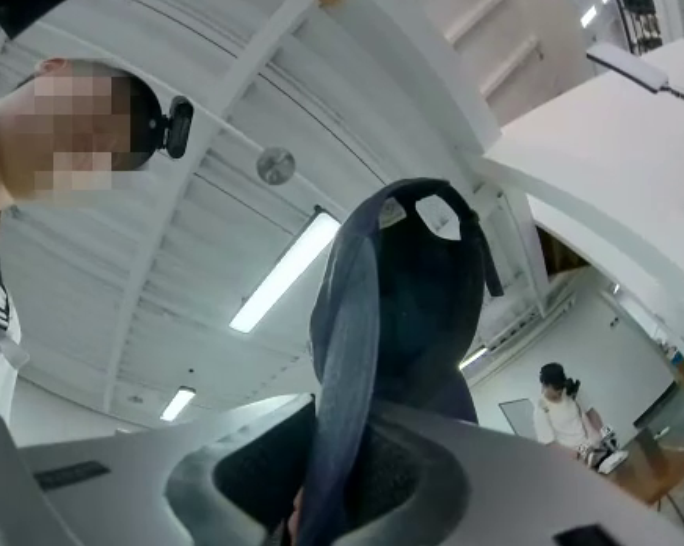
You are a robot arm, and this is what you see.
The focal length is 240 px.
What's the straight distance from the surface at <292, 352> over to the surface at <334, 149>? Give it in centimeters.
228.7 centimeters
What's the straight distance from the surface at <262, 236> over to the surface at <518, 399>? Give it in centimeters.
486.7 centimeters
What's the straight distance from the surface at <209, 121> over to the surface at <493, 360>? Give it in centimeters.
529.1 centimeters
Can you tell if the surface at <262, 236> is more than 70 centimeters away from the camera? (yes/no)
Yes
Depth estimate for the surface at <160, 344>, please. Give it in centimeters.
218.5 centimeters
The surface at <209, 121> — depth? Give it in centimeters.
110.2 centimeters
